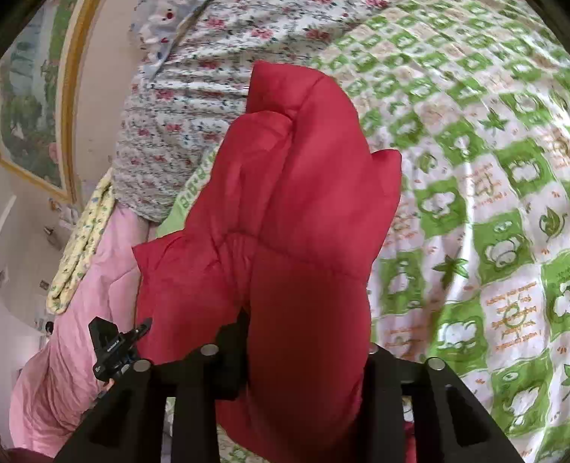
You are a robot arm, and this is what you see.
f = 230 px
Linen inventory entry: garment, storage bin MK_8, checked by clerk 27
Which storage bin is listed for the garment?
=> MK_8
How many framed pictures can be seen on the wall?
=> One
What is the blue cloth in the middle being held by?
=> It's red, held by black gripper fingers.
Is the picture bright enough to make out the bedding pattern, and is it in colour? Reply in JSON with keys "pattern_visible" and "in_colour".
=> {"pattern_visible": true, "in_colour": true}
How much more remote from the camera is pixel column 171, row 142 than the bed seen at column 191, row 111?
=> 7.8cm
